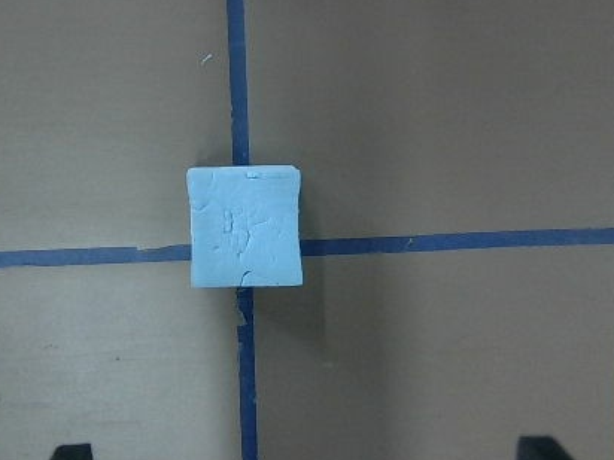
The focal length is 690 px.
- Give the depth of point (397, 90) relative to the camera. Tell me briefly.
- 410 mm, roughly.
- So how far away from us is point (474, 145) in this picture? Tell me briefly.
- Close to 420 mm.
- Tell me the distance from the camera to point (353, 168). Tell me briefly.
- Close to 414 mm.
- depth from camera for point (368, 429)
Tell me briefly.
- Close to 439 mm.
